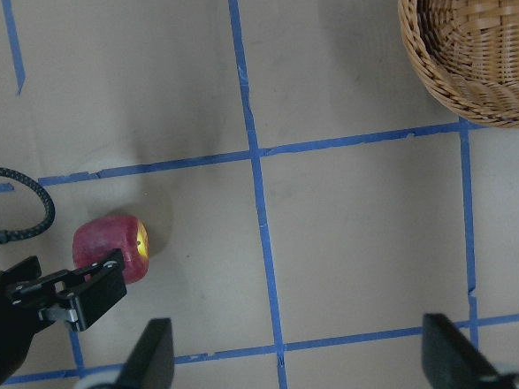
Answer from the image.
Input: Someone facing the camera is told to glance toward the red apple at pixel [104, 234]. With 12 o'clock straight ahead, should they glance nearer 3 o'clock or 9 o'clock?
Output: 3 o'clock.
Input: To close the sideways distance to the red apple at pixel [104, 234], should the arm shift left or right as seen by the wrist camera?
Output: Left.
